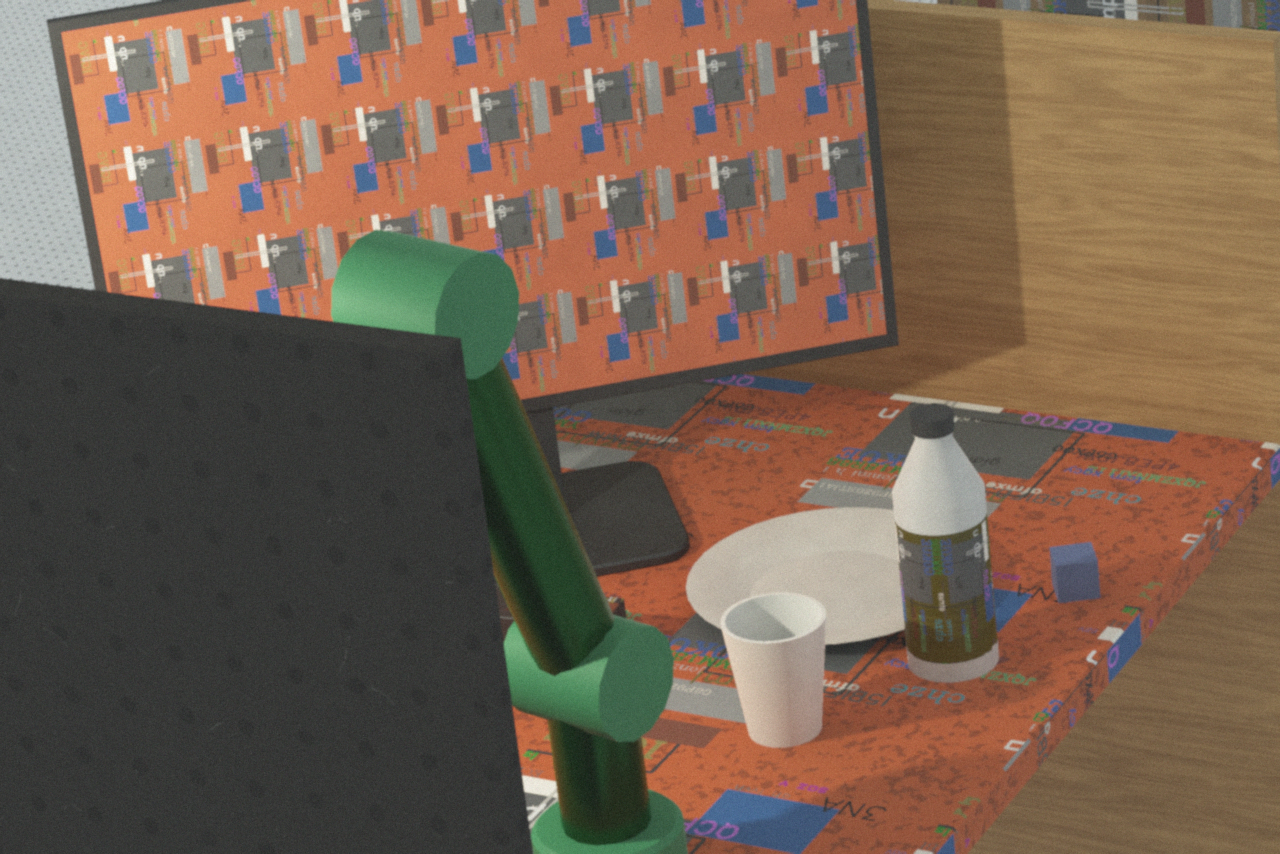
range to the cup located at (778, 665)	2.87m
the cup located at (778, 665) / the bottle located at (944, 555) distance	0.15m
the bottle located at (944, 555) camera distance	2.92m
distance between the monitor located at (524, 149) and the cube located at (1075, 572)	0.51m
camera range to the monitor located at (524, 149)	3.10m
depth of the cube located at (1075, 572)	3.04m
